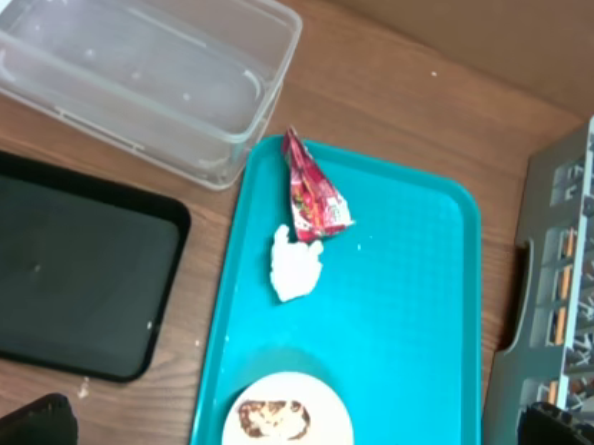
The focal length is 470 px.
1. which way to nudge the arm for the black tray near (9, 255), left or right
left
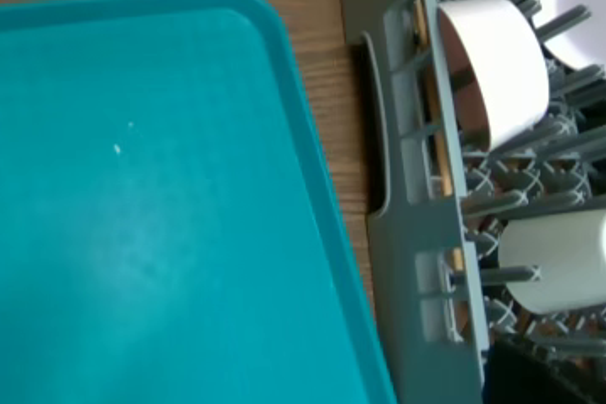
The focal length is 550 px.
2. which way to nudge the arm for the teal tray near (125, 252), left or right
left
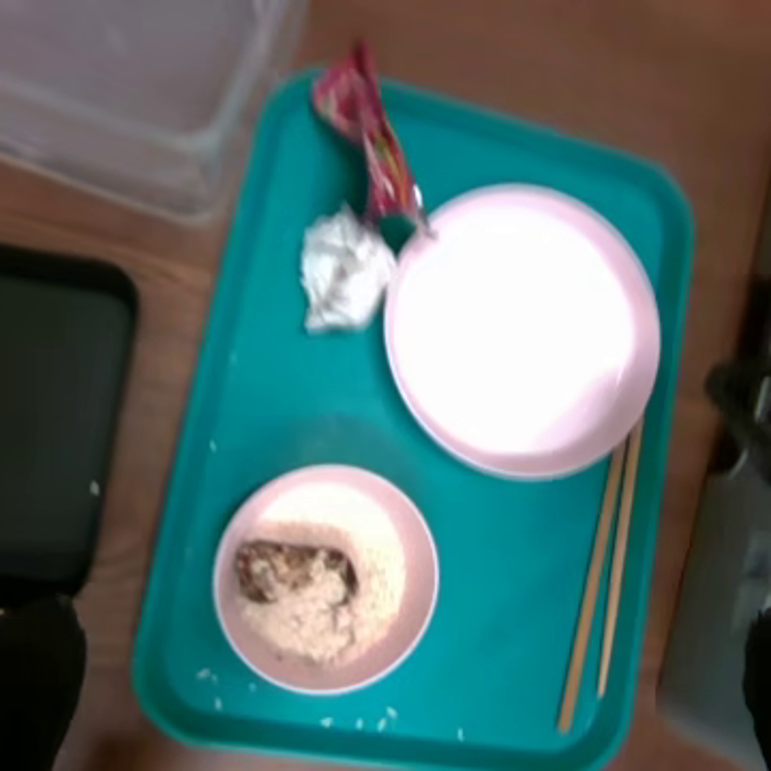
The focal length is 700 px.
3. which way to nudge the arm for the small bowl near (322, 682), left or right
left
